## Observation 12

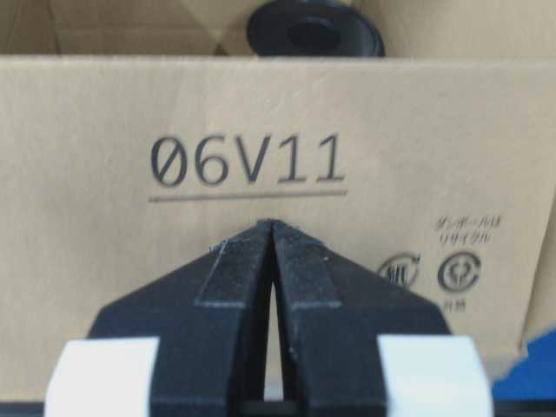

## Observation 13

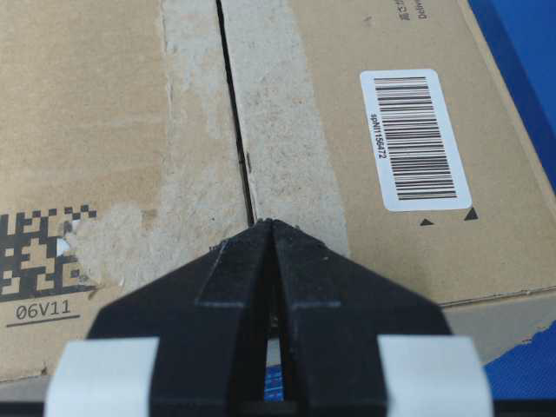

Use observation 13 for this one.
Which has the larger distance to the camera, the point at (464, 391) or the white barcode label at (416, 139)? the white barcode label at (416, 139)
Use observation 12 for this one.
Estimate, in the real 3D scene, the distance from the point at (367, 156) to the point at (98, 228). 7.7 cm
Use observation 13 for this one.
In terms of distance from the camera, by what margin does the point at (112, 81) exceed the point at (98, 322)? 9.8 cm
